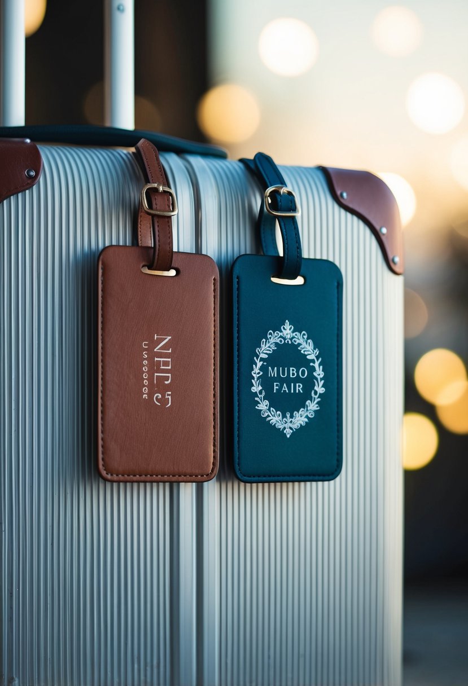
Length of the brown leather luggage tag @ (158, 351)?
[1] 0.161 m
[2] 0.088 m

[1] 0.161 m

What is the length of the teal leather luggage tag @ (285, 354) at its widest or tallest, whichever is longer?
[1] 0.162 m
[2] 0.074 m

[1] 0.162 m

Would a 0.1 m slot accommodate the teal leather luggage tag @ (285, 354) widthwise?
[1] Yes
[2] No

[1] Yes

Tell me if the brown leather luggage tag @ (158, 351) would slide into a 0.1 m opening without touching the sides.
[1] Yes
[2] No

[1] Yes

